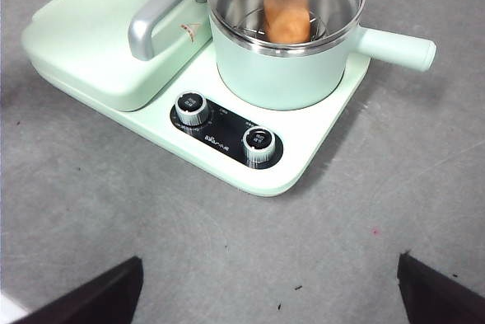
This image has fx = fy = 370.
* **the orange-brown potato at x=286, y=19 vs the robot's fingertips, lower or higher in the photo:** higher
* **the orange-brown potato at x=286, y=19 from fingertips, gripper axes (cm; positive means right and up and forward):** (+1.7, +8.6, +30.5)
